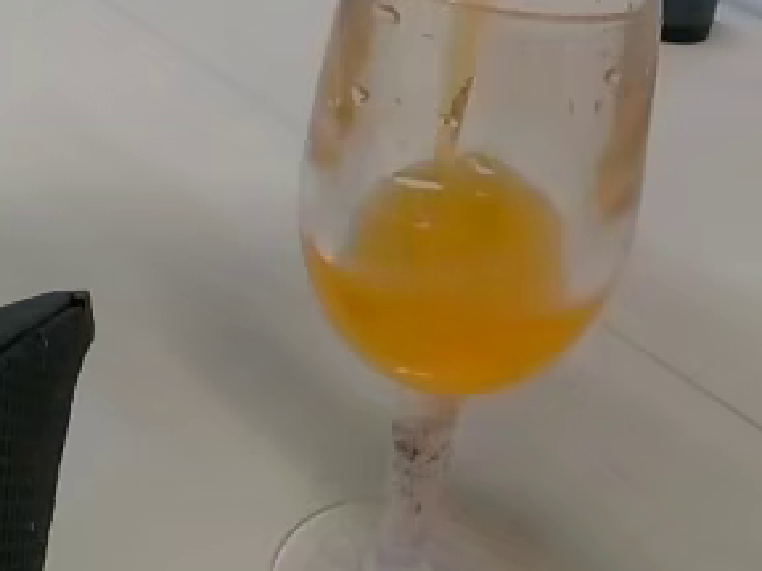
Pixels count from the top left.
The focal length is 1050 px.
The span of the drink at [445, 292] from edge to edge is 5.1 centimeters.
